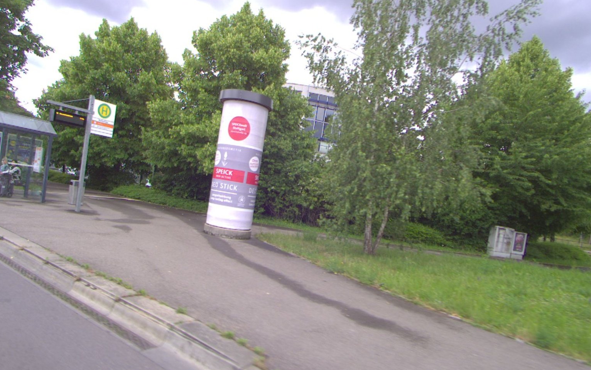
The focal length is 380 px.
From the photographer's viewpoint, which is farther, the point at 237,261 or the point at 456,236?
the point at 456,236

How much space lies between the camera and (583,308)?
6442 mm

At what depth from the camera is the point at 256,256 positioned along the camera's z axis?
845 centimetres

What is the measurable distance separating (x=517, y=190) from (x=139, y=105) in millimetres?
21819

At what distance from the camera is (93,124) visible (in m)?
11.4

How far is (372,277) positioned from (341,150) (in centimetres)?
420

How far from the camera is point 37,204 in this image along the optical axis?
1186cm

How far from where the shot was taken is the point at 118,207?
14.8 meters

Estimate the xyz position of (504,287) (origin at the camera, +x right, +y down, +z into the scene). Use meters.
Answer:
(4.09, 1.95, 7.62)

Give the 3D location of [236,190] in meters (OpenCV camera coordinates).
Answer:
(-1.73, 0.17, 11.03)

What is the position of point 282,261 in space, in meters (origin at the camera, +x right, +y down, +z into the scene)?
(-0.30, 1.64, 8.42)

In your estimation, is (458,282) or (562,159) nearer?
(458,282)

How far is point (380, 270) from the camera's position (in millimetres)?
8366

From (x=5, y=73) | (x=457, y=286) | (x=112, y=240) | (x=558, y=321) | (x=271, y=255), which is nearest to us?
(x=558, y=321)

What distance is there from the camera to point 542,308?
6509 mm

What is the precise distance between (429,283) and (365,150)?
158 inches

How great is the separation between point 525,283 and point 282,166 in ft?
42.8

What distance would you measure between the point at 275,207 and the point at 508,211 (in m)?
12.0

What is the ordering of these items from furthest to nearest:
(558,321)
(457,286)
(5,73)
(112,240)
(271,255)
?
1. (5,73)
2. (271,255)
3. (112,240)
4. (457,286)
5. (558,321)

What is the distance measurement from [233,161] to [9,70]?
15.9 m

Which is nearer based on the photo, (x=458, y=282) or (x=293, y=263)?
(x=458, y=282)

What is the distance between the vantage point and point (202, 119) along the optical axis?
66.6 ft

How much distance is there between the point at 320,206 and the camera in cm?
2016
